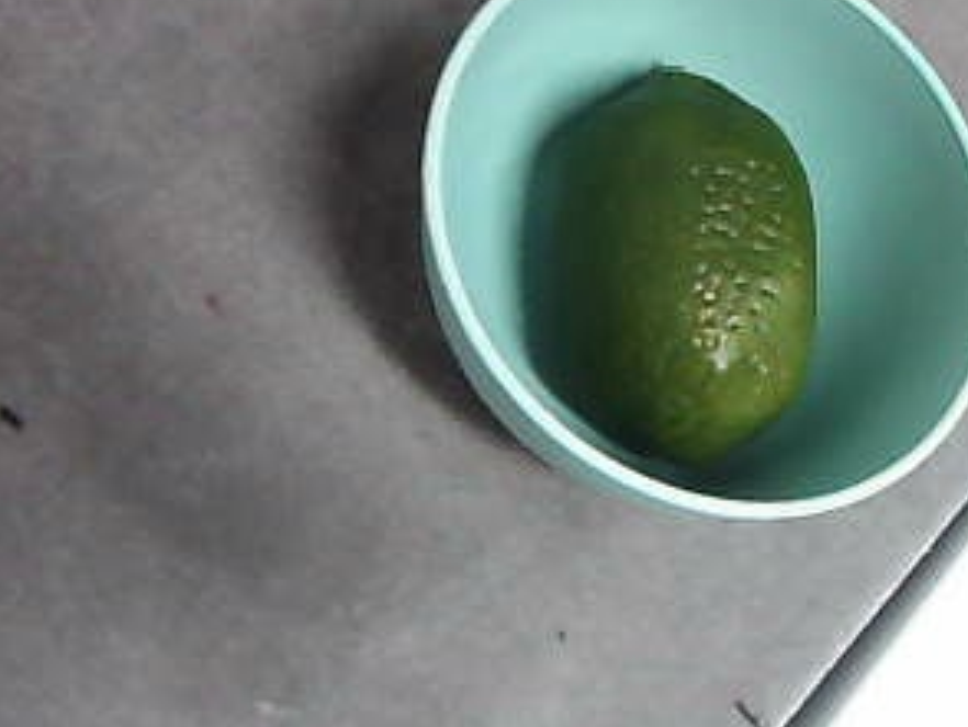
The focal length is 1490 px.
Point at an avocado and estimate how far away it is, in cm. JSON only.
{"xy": [683, 261], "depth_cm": 28.3}
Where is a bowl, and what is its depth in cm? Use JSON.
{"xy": [900, 156], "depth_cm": 32.4}
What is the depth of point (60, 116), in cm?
29.4
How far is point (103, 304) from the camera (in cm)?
28.8
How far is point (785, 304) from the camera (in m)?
0.29
